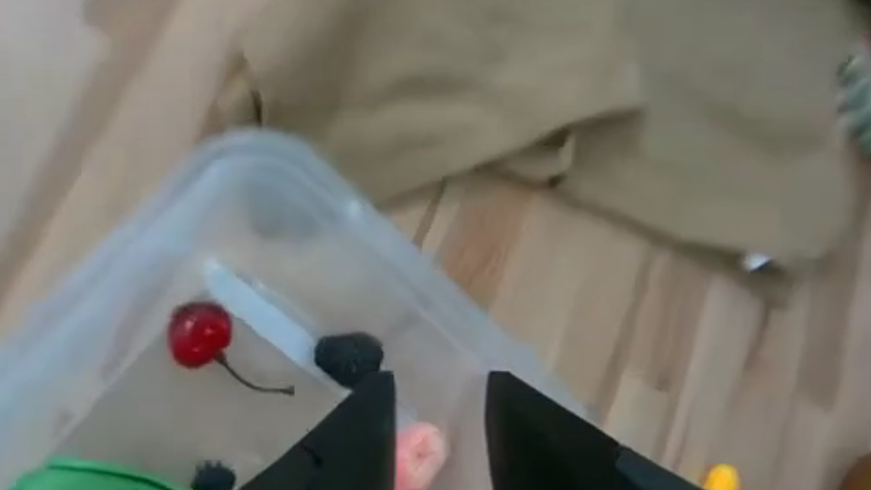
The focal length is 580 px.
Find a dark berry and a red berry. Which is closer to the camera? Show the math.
Dark berry: pixel (348, 352), depth ≈ 22.2 cm
Red berry: pixel (199, 331), depth ≈ 20.0 cm
Comparison: 20.0 < 22.2
Closer: red berry
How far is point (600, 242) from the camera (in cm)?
30.1
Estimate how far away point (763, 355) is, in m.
0.347
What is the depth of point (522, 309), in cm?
27.8
